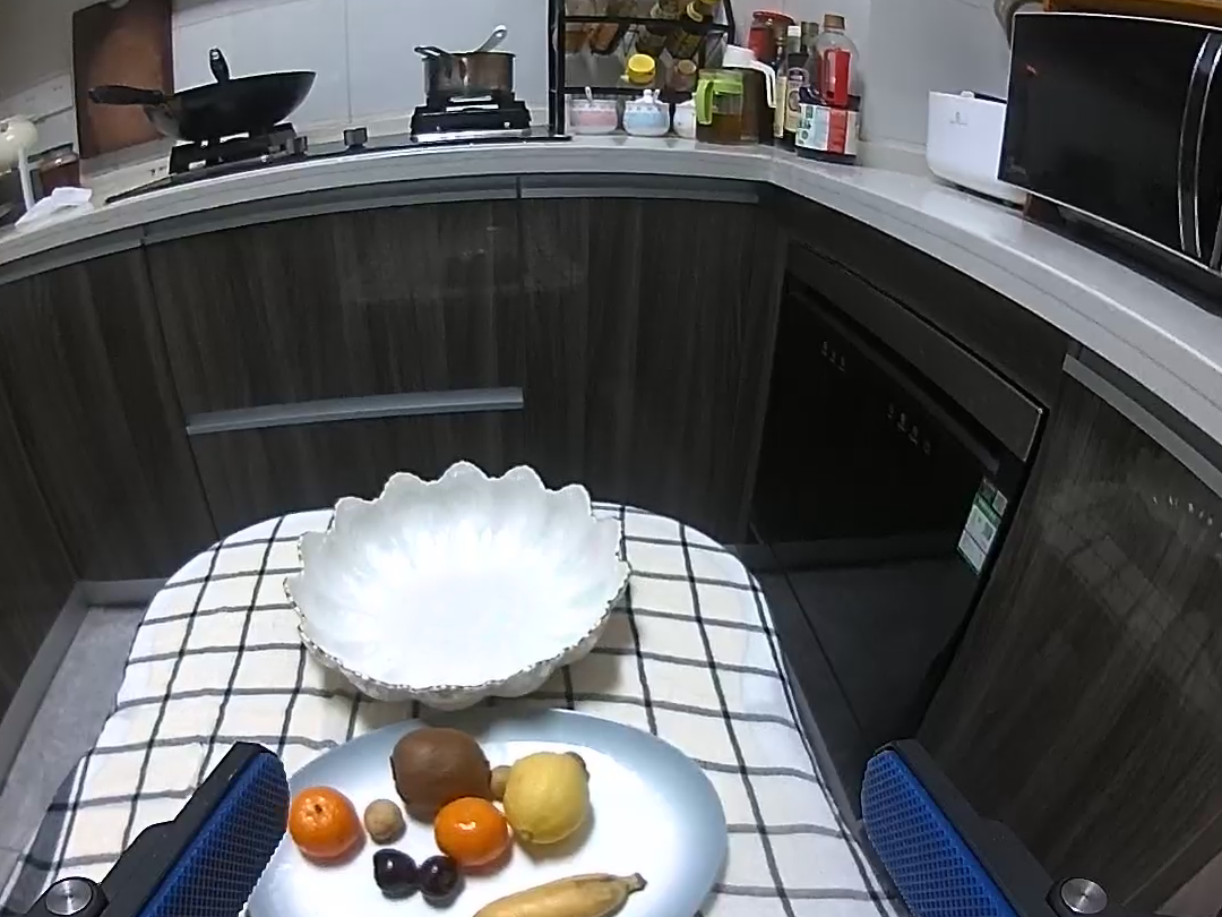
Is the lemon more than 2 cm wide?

yep

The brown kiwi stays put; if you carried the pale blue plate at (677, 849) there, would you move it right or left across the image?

left

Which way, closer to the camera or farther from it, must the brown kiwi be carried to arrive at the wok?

farther

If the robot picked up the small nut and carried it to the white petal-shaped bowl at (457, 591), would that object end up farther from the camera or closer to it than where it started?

farther

